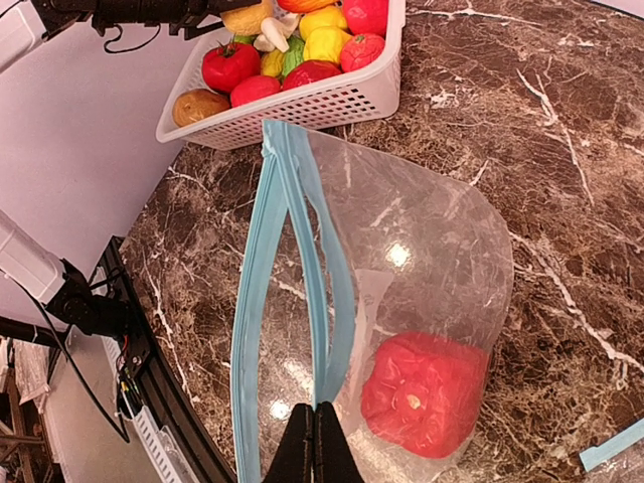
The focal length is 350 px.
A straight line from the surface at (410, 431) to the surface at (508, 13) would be 46.1 cm long.
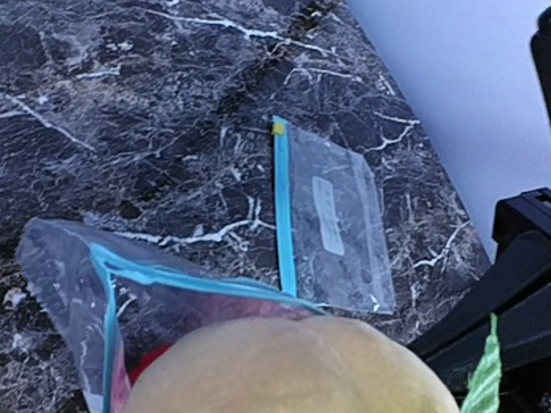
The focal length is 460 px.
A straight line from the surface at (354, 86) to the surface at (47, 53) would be 40.3 cm long.
